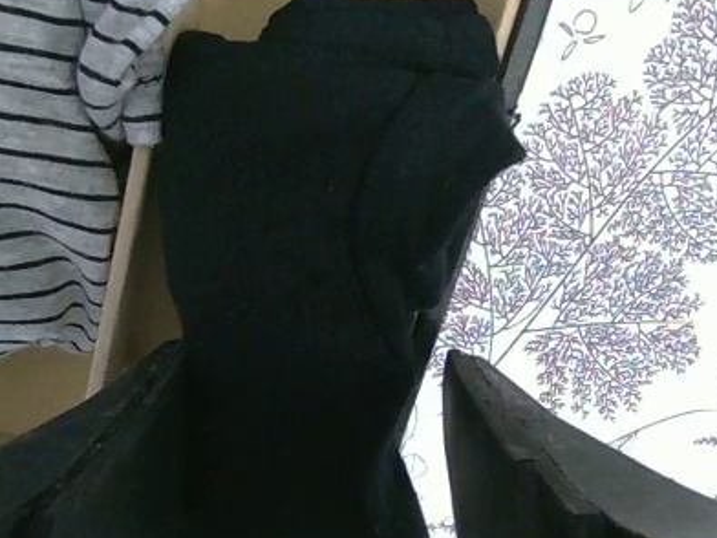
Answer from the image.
**how far away is the spot at pixel (145, 315) from the camera in this shot
Answer in inches. Return JSON.**
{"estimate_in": 6}

**From where the camera sits, does the spot at pixel (657, 269) lie nearer than the spot at pixel (240, 273)? Return JSON.**
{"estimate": false}

**Which object has the greater depth, the spot at pixel (150, 432) or the spot at pixel (85, 116)? Return JSON.**
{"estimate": "spot at pixel (85, 116)"}

**Which is closest to the camera between the spot at pixel (366, 333) and the spot at pixel (608, 473)? Return JSON.**
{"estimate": "spot at pixel (608, 473)"}

